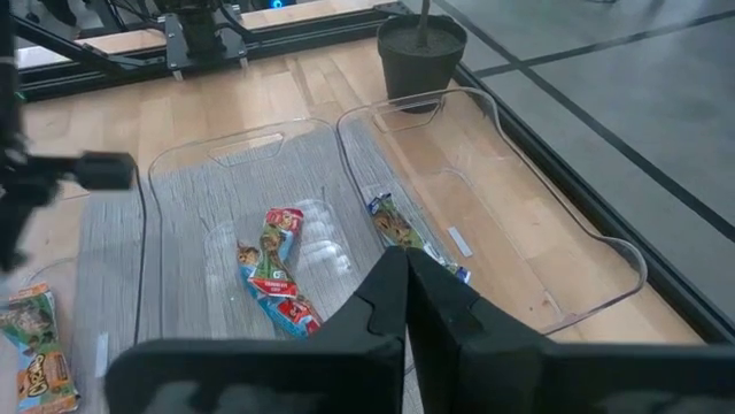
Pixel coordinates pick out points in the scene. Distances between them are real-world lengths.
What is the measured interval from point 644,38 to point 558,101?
3.471 ft

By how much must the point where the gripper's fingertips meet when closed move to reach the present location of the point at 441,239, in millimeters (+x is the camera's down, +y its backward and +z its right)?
(20, -295, 70)

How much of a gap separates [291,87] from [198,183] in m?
0.22

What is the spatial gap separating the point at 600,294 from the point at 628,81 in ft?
7.44

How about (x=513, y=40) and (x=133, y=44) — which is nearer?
(x=133, y=44)

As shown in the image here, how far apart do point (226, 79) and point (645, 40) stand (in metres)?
2.83

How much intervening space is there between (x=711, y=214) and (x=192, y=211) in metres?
1.90

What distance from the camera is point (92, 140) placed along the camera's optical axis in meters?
0.51

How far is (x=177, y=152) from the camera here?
1.627ft

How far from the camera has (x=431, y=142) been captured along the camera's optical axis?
505mm

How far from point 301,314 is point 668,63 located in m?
2.79

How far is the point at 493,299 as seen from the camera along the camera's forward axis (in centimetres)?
36.0

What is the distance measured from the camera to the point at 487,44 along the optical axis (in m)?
2.38

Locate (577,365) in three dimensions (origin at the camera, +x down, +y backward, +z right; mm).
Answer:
(15, -34, 19)

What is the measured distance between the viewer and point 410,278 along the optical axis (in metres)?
0.09

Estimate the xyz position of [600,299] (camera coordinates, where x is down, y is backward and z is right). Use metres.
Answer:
(0.093, -0.360, 0.227)

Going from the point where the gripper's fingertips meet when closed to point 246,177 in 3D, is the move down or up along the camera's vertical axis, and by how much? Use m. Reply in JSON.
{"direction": "up", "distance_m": 0.052}

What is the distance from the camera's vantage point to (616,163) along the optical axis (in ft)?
5.45

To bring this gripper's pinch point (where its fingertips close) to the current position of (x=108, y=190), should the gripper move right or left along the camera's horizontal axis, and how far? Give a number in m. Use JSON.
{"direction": "left", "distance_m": 0.199}

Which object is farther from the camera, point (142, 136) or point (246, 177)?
point (142, 136)

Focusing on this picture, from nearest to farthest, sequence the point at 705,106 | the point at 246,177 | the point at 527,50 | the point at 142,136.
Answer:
the point at 246,177
the point at 142,136
the point at 705,106
the point at 527,50

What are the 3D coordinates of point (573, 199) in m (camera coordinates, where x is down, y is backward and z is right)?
(-0.005, -0.435, 0.242)

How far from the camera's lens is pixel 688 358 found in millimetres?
34

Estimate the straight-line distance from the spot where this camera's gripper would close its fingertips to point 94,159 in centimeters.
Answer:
25.6

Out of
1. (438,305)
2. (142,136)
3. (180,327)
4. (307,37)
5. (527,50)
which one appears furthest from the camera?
(527,50)

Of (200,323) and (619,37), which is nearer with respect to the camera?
(200,323)

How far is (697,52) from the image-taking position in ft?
7.46
